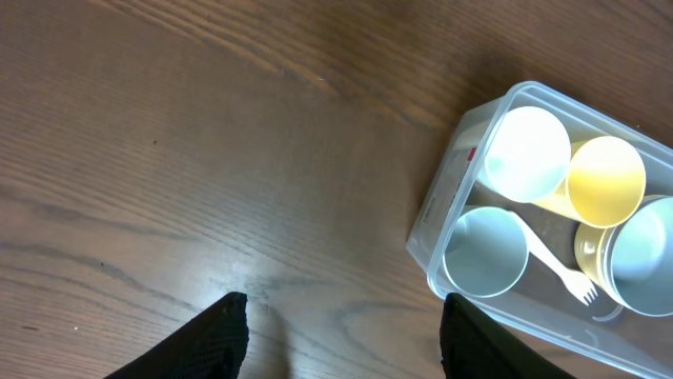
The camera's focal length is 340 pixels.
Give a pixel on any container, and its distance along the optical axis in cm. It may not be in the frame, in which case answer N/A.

(442, 200), 30cm

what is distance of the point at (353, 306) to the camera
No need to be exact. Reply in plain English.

The estimated depth of the point at (353, 306) from the camera is 37cm.

